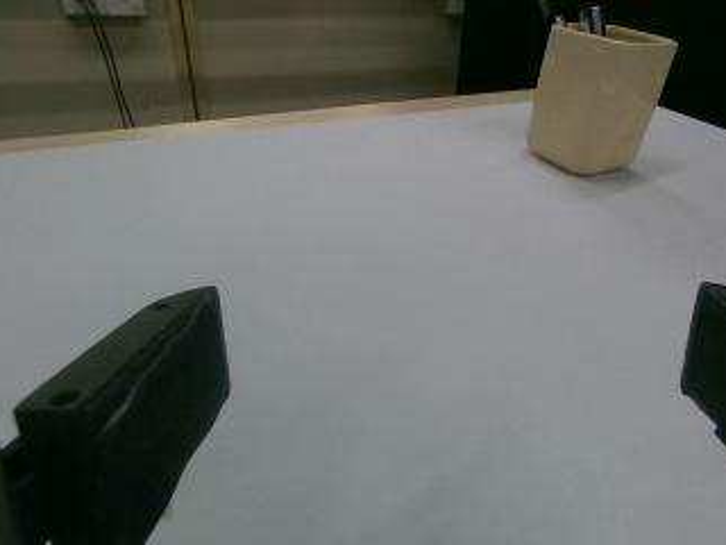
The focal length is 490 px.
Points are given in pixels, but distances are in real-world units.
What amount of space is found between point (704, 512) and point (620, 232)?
211 mm

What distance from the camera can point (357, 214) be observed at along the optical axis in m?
0.335

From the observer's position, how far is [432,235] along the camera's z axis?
1.049 feet

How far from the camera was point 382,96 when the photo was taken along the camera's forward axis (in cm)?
179.3

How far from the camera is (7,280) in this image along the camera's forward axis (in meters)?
0.262

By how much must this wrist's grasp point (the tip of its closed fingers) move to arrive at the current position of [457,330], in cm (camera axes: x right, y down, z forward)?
(2.8, 2.2, 13.3)

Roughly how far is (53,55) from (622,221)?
1374mm

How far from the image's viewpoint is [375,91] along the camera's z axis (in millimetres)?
1767

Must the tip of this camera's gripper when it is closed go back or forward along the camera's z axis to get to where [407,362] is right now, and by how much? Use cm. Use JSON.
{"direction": "forward", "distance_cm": 11.3}

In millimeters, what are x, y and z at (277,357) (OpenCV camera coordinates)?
(-38, 38, 226)

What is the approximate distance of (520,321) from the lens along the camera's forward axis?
0.252 meters

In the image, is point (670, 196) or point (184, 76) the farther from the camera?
point (184, 76)

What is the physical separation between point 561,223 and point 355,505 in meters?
0.251

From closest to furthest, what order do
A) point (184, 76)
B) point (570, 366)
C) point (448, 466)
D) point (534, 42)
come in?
point (448, 466) → point (570, 366) → point (534, 42) → point (184, 76)

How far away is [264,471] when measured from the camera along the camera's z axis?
180mm

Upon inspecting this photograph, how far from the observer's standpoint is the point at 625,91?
1.195 feet

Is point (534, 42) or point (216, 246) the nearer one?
point (216, 246)

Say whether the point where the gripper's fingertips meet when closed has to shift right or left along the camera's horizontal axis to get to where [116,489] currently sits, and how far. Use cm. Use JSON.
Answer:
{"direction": "left", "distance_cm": 5.0}

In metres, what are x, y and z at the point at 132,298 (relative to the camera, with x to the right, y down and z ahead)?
(-0.114, 0.013, 0.255)

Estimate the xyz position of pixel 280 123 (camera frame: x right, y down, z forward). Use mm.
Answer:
(-85, -155, 522)

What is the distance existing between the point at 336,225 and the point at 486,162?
175mm

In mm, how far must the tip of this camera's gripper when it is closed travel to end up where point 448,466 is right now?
97

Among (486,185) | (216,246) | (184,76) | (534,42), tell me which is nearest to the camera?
(216,246)

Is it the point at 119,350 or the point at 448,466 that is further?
the point at 448,466

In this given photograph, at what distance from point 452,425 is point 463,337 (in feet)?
0.180

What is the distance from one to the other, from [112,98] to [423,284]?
1.361 m

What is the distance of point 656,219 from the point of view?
35.5cm
